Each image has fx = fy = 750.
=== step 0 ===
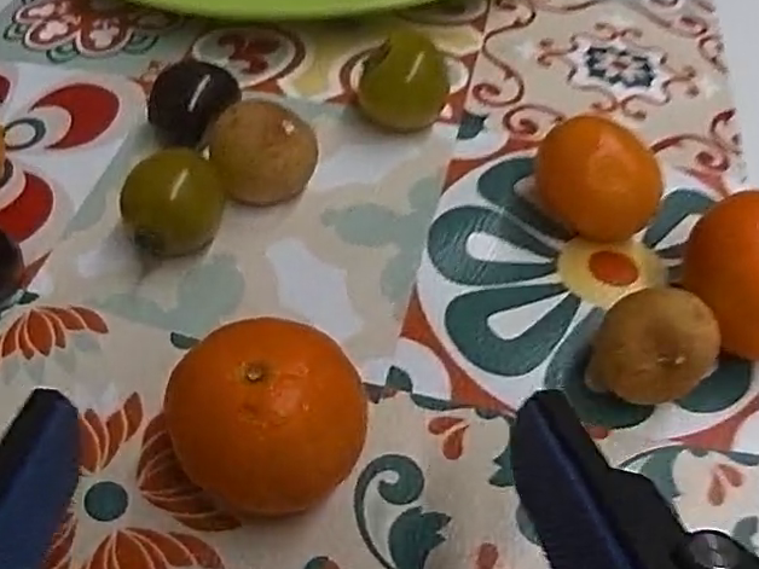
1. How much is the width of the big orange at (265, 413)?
approximately 39 millimeters
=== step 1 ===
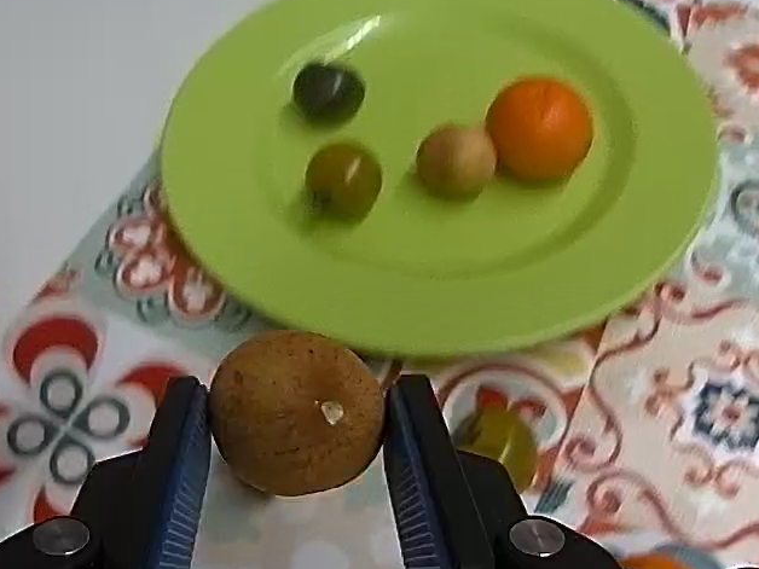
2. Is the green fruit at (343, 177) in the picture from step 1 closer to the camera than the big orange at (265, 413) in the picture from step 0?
no
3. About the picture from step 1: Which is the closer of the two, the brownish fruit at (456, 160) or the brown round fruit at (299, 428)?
the brown round fruit
